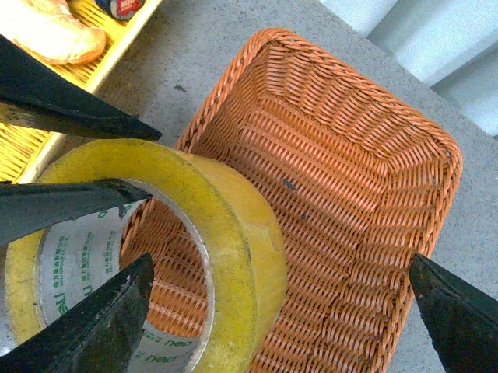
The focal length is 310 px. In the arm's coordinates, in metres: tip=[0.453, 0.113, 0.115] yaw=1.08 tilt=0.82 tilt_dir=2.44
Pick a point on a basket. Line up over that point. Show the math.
Basket: pixel (356, 174)
Spot straight below the gripper: (271, 260)
Error right in the picture ~ 0.156 m
Error up in the picture ~ 0.104 m
Picture right, in the arm's axes = (cos(yaw), sin(yaw)) = (cos(1.08), sin(1.08)) = (0.471, 0.882)
Picture up, in the arm's axes = (-sin(yaw), cos(yaw)) = (-0.882, 0.471)
Move = error right * picture right + error up * picture up = 0.156 * (0.471, 0.882) + 0.104 * (-0.882, 0.471) = (-0.018, 0.187) m
Goal = tip + move = (0.453, 0.113) + (-0.018, 0.187) = (0.435, 0.300) m
Distance to move = sqrt((-0.018)**2 + 0.187**2) = 0.188 m
Lined up already (within 0.02 m)? 0.188 >= 0.02, so no
